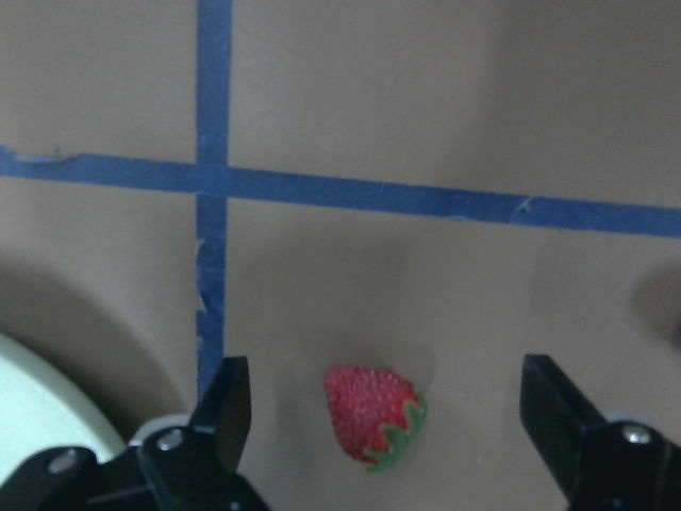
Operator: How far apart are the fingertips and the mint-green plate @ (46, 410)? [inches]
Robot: 5 inches
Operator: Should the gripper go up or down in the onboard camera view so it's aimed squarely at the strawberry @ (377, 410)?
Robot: Down
